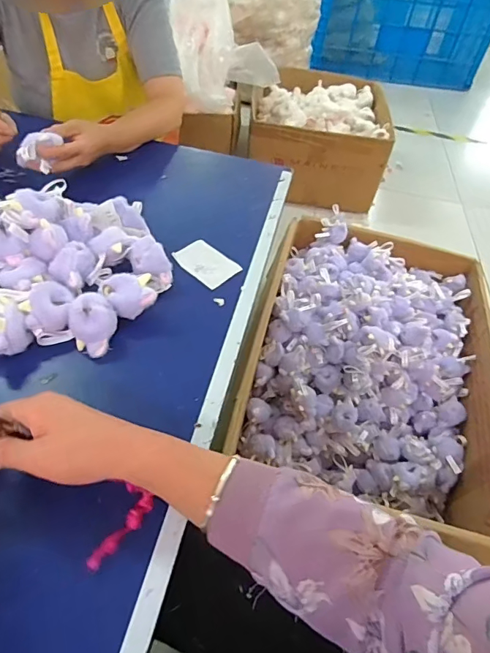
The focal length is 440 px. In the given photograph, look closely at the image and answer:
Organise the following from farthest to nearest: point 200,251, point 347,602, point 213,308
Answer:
point 200,251 → point 213,308 → point 347,602

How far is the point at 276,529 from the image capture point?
1.114ft

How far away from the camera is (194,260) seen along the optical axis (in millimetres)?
608

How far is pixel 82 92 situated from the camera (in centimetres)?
84.3

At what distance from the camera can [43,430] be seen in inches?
13.85

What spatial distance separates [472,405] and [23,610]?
86.7 centimetres

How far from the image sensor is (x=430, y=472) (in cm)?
88.7

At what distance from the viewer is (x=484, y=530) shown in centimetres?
76.8

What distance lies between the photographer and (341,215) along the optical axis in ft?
5.205

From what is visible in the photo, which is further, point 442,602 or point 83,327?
point 83,327

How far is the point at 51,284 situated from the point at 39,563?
0.284 m

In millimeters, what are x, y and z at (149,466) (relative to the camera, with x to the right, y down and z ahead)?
(-79, 116, 370)

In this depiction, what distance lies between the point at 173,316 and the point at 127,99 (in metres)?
0.573

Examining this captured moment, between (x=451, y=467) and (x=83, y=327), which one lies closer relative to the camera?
(x=83, y=327)

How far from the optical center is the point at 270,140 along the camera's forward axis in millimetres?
1508

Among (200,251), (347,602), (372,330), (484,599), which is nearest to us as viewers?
(484,599)

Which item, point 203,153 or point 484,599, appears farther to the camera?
point 203,153

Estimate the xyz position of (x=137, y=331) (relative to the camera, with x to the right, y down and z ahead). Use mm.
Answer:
(-126, 6, 519)

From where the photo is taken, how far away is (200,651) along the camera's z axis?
0.442m

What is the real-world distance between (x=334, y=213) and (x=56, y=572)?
1.453 m

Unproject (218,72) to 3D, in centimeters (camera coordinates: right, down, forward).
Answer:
(-9.0, -85.3, 146.0)

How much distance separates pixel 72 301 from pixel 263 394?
56.5 cm

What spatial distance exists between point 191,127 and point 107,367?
1089 mm
